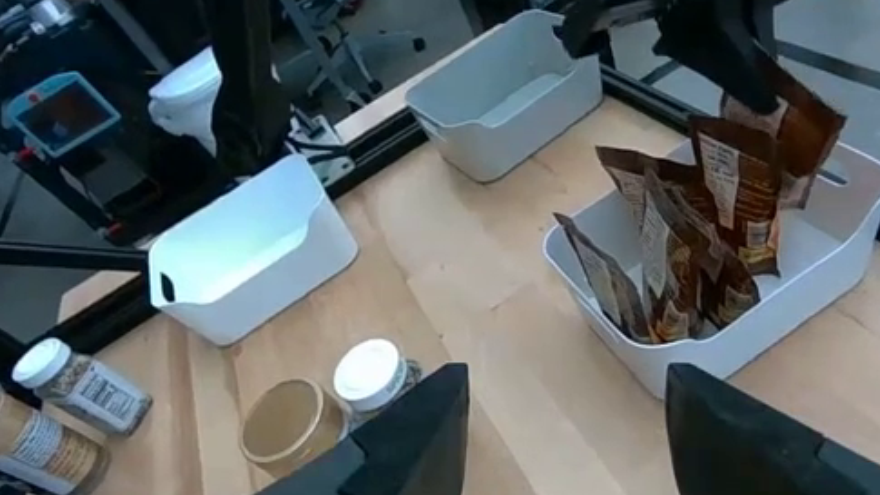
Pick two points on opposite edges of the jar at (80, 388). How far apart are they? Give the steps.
Physical size ≈ 4.8 cm
Opposite edges: (69, 410), (96, 360)
Apparent size = sqrt((96 - 69)^2 + (410 - 360)^2) = 57 px
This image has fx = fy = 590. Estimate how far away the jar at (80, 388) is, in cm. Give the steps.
Depth = focal length * physical size / apparent size = 590 * 4.8 / 57 = 49.7 cm
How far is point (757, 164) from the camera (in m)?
0.35
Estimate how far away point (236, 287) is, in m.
0.56
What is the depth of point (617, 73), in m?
0.64
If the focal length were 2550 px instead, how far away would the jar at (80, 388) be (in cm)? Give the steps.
Depth = focal length * physical size / apparent size = 2550 * 4.8 / 57 = 214.7 cm
